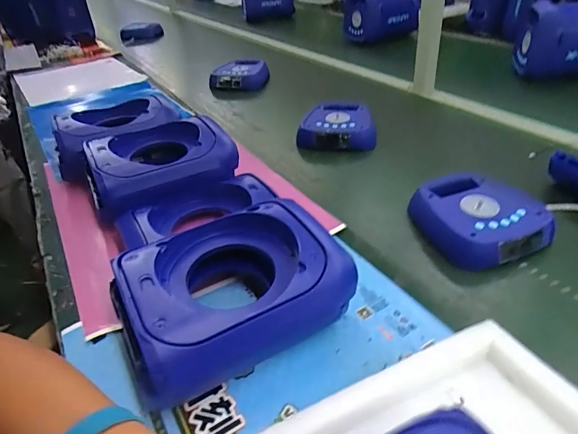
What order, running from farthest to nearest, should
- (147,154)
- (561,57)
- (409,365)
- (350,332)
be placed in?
(561,57)
(147,154)
(350,332)
(409,365)

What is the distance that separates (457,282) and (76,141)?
26.99 inches

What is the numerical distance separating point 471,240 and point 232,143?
1.299 feet

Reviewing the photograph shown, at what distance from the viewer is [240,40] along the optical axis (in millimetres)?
2198

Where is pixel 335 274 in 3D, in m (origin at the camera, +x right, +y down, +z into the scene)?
(0.048, 0.060, 0.423)

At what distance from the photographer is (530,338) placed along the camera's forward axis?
1.558 feet

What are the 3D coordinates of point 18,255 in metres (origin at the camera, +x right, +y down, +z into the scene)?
(-1.117, 0.160, 1.691)

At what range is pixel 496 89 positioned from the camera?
137.6 centimetres

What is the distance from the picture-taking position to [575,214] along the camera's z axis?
0.632 metres

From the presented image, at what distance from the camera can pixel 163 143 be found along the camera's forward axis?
0.748m

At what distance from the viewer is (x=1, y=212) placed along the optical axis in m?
1.560

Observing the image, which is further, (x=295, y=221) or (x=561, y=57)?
(x=561, y=57)

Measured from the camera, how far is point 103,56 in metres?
1.846

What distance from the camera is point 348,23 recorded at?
1.659 m

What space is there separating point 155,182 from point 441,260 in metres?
0.433

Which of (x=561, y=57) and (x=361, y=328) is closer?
(x=361, y=328)

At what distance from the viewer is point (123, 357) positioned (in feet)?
1.517

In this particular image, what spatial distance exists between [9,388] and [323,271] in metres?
0.272

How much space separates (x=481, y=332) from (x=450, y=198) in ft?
0.879

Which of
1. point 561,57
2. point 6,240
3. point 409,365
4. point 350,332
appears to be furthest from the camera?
point 6,240

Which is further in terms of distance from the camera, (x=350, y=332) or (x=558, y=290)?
(x=558, y=290)

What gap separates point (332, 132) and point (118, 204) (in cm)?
47.2

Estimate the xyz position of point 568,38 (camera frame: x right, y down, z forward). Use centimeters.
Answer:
(73.6, -46.9, 107.6)
